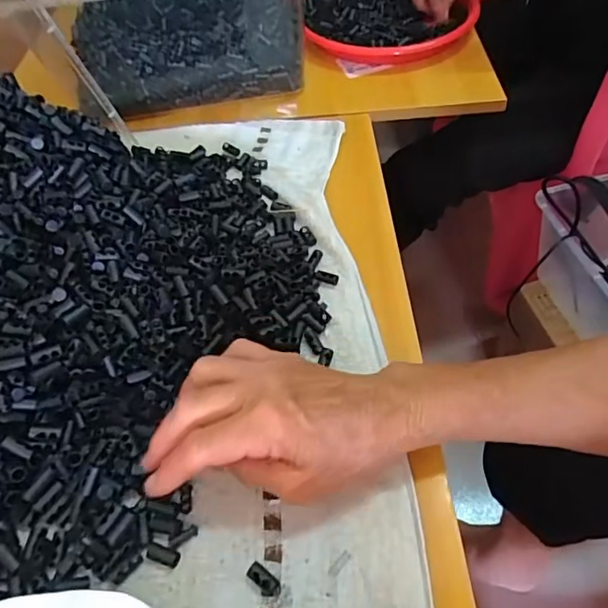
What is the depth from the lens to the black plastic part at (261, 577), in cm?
29.8
